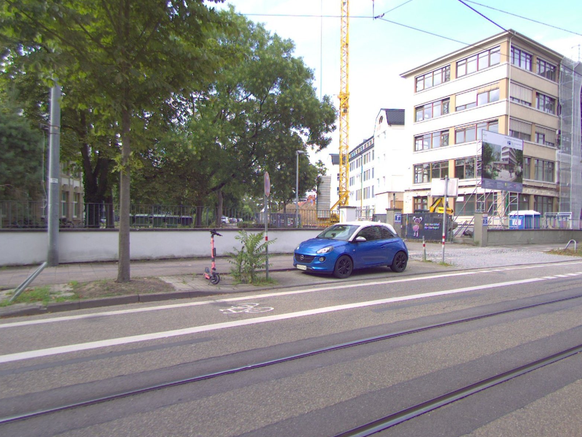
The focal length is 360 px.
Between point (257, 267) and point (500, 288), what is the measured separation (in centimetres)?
597

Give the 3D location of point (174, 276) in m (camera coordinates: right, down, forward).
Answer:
(-2.78, 1.33, 8.55)

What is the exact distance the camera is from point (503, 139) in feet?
81.4

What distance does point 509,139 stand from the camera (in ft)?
82.9

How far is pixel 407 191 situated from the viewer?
168 ft

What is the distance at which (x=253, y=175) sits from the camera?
2695 cm

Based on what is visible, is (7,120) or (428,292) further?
(7,120)

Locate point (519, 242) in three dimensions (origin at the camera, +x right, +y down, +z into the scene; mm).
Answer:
(14535, 1454, 24171)

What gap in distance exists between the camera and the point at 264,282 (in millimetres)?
8625

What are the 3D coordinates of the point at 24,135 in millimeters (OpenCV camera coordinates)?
(-10906, -3236, 14337)

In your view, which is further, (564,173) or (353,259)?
(564,173)

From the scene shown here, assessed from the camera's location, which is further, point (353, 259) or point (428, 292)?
point (353, 259)

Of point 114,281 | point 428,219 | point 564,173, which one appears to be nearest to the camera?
point 114,281

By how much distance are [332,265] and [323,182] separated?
119 feet

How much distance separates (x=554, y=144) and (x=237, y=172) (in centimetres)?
4589

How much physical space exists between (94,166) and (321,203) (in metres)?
29.0

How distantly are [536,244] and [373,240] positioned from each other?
17622mm

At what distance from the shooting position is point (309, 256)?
9.97 meters

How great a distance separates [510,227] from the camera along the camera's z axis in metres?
24.3

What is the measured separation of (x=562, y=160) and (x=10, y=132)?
55.2 metres

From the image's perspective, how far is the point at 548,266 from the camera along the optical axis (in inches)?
495

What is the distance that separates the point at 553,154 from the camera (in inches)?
1881

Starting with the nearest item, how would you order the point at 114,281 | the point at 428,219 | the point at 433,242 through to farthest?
the point at 114,281
the point at 433,242
the point at 428,219
